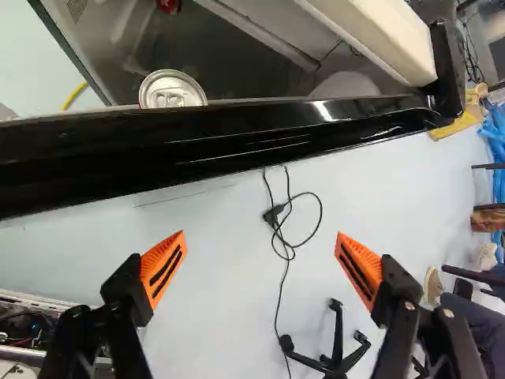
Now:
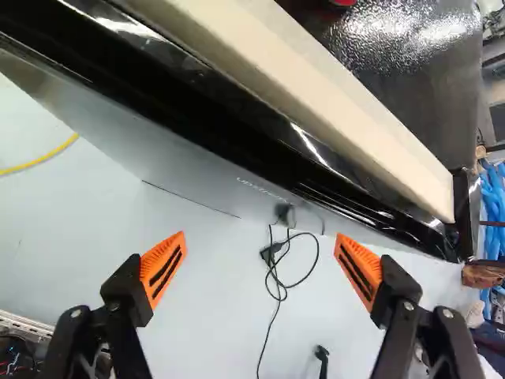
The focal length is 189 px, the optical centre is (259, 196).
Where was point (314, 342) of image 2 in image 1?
[327, 296]
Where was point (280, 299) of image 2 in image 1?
[288, 259]
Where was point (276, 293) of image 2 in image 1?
[284, 253]
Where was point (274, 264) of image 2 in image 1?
[278, 226]
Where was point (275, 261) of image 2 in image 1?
[279, 223]
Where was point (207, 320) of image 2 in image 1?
[219, 284]
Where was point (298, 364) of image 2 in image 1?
[314, 318]
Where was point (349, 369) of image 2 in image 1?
[364, 319]
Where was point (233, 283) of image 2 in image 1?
[239, 247]
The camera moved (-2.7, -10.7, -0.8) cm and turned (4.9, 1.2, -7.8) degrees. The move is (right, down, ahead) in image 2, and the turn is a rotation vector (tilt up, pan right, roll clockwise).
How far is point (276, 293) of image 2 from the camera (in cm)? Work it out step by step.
Match in image 1: (284, 253)
Lens distortion: small
With the camera's turn undone = (284, 253) rotated by (-4.9, -1.2, 7.8) degrees = (271, 274)
Disparity in y = 274 - 293 = -19 px
Pixels from centre = 274 - 196 = 78 px
Depth = (focal length * move down - pixels from centre * move ahead) / disparity = (189 * (-10.7) - 78 * (-0.8)) / (-19) = (-2022.3 - (-62.4)) / (-19) = -1959.9 / (-19) = 103.2 cm
